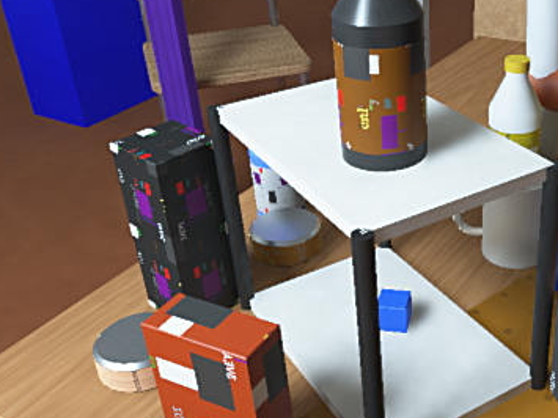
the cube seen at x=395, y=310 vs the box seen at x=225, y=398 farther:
The cube.
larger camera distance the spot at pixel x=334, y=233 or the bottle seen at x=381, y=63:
The spot at pixel x=334, y=233.
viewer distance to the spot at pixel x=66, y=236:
2377 millimeters.
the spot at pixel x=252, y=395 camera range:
545 millimeters.
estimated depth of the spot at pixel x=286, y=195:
963 millimeters.
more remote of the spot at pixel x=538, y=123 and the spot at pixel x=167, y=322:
The spot at pixel x=538, y=123.
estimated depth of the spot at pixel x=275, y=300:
824 millimeters.
